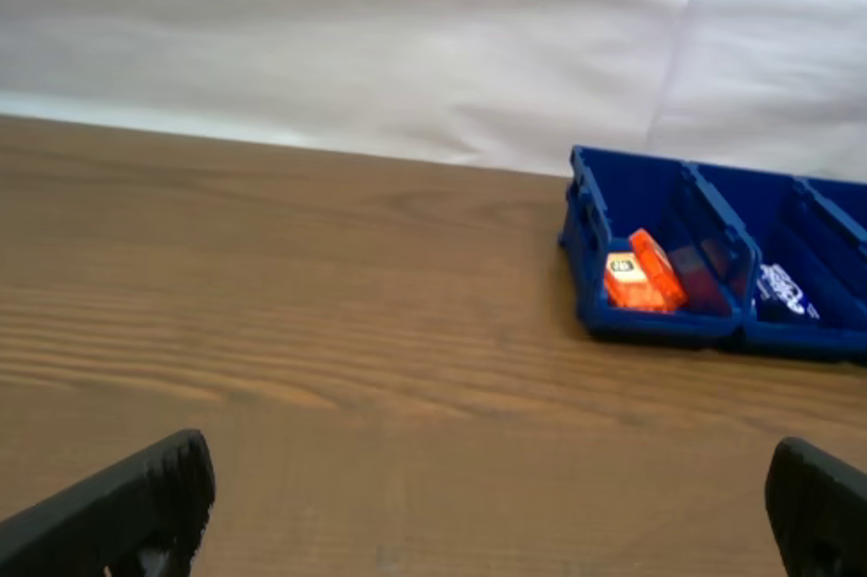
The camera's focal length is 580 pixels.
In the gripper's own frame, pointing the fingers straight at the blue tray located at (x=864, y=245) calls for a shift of 24.8 centimetres to the right and 9.5 centimetres down.
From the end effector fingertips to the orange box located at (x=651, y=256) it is 37.1 centimetres.
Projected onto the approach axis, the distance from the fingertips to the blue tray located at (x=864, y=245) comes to 30.4 centimetres.
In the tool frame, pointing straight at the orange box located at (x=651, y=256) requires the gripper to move down.
